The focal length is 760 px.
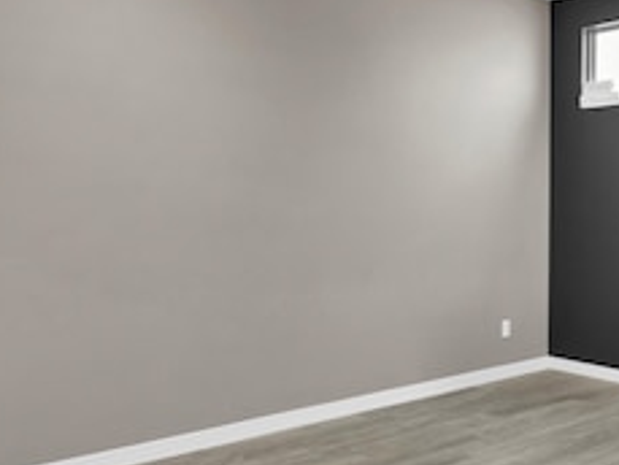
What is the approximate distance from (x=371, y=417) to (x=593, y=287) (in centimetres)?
188

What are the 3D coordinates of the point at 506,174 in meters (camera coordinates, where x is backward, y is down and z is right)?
(-5.30, -0.42, 1.42)

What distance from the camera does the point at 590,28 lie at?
525 cm

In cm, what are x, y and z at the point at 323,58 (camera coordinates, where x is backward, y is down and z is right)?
(-453, -102, 11)

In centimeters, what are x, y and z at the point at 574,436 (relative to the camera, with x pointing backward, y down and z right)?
(-395, 112, 143)

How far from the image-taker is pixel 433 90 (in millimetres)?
4925

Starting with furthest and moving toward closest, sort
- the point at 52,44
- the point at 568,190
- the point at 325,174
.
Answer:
the point at 568,190 > the point at 325,174 > the point at 52,44

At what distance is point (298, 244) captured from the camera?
4513 mm

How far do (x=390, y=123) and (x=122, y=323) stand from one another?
1.88m

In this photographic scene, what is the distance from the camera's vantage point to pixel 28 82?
12.5ft

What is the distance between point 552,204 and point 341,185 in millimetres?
1874

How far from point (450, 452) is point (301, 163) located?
1.80 m

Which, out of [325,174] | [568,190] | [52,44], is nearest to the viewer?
[52,44]

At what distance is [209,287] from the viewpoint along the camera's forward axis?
4266 mm

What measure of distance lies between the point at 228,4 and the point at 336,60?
0.68m

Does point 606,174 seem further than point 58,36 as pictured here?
Yes

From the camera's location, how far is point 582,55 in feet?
17.3

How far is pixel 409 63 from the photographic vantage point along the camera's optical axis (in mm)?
4823

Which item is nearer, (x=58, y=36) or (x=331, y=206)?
(x=58, y=36)

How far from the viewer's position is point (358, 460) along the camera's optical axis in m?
3.86

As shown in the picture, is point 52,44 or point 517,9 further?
point 517,9

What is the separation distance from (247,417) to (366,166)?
5.15 feet

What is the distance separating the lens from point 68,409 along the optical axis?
3.95 metres
